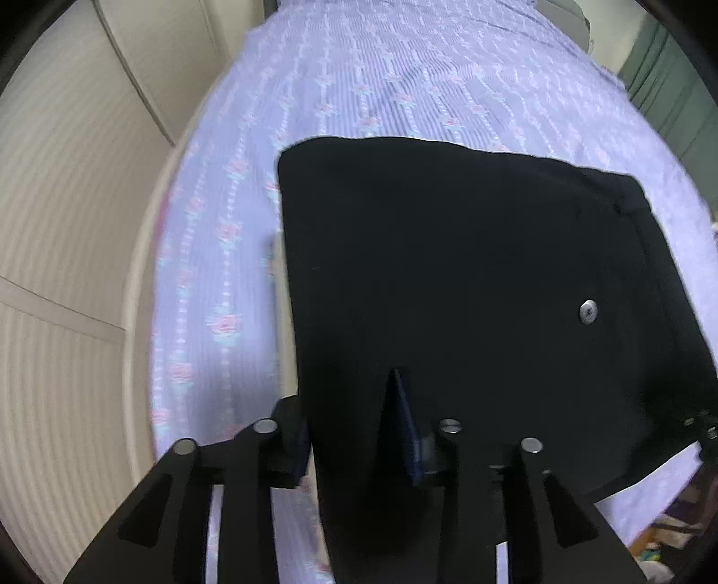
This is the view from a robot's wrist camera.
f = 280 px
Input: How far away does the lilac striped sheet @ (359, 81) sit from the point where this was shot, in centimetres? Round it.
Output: 30
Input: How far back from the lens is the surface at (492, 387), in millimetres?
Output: 143
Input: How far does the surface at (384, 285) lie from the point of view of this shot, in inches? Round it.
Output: 6
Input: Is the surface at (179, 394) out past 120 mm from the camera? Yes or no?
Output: yes
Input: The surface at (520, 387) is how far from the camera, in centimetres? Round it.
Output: 14
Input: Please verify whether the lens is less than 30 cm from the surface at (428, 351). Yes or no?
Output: yes
